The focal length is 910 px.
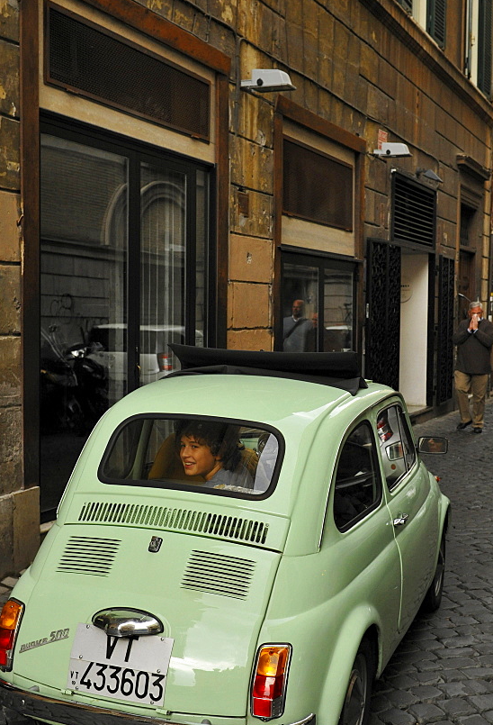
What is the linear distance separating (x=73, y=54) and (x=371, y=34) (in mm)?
6712

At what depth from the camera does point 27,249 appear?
19.9 feet

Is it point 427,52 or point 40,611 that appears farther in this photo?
point 427,52

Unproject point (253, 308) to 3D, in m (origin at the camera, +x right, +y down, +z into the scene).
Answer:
(0.07, -0.56, 9.45)

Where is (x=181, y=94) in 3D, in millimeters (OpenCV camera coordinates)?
(-577, -2375, 8109)

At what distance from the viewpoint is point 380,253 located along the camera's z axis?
12962 millimetres

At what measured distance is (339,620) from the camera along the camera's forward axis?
10.6 ft

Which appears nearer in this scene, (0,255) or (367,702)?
(367,702)

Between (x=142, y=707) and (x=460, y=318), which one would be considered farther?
(x=460, y=318)

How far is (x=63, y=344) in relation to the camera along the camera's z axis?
22.3 ft

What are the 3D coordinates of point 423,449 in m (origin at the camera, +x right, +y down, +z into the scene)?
(0.97, 0.48, 5.00)

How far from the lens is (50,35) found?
643 centimetres

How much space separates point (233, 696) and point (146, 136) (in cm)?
567

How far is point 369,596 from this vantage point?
11.6ft

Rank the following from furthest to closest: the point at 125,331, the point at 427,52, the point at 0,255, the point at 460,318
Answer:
the point at 460,318 → the point at 427,52 → the point at 125,331 → the point at 0,255

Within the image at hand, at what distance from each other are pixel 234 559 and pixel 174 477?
0.71 meters

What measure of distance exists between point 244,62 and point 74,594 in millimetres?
6949

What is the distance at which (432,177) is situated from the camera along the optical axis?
14.7m

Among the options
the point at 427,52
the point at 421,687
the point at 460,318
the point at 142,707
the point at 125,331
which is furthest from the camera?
the point at 460,318

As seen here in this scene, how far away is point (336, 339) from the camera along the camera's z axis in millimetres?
11969

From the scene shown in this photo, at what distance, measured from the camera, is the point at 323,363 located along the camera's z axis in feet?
14.0

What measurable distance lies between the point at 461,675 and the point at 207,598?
1.78 meters

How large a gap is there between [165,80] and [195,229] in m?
1.37
